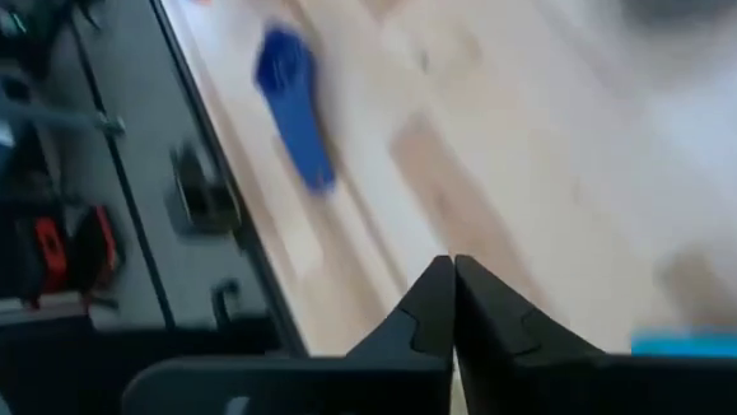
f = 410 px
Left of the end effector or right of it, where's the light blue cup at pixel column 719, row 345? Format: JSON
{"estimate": "right"}

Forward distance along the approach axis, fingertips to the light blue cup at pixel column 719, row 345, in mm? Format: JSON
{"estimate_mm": 53}

